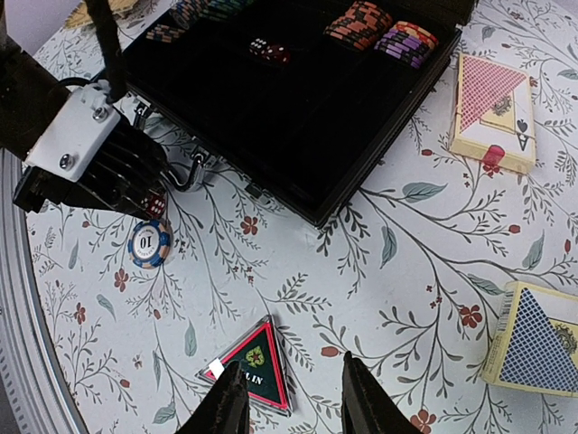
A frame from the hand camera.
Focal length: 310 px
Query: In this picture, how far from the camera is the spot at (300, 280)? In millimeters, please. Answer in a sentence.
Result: The range from the camera to the spot at (300, 280) is 198 mm.
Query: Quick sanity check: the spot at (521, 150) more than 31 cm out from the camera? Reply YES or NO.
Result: NO
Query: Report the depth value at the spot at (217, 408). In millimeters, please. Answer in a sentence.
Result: From the lens, the spot at (217, 408) is about 65 mm away.
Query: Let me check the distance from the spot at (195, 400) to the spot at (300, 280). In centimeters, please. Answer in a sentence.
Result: The Euclidean distance from the spot at (195, 400) to the spot at (300, 280) measures 11.7 cm.
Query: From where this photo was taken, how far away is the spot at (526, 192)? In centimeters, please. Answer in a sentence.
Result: The spot at (526, 192) is at a depth of 17.9 cm.
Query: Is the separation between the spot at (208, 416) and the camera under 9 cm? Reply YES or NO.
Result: YES
